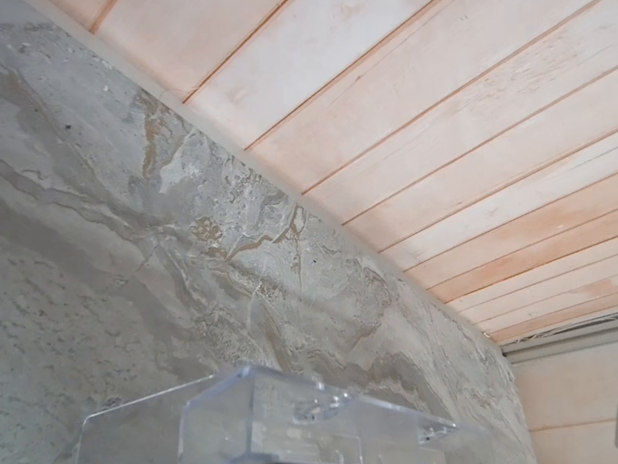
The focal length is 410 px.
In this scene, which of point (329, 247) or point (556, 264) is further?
point (556, 264)

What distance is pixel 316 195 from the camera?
421 mm

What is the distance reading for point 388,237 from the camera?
0.492 meters

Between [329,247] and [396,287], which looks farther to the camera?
[396,287]

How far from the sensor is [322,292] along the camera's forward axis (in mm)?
338

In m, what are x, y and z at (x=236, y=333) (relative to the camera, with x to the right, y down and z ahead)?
(-0.045, 0.059, 0.246)

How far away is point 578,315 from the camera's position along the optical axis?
743mm

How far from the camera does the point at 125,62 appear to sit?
0.883 ft

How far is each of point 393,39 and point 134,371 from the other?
260mm

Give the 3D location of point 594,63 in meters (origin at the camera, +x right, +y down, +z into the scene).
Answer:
(0.218, -0.119, 0.336)

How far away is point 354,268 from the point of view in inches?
15.68

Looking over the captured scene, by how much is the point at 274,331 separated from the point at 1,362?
0.157 m

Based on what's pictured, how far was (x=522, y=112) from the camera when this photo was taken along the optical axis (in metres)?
0.368

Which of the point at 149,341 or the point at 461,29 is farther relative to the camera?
the point at 461,29

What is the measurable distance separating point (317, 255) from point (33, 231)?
0.718 feet

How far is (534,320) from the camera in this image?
2.427ft

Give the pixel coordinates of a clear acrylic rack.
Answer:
[259, 409]

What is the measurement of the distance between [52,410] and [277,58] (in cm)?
24.5
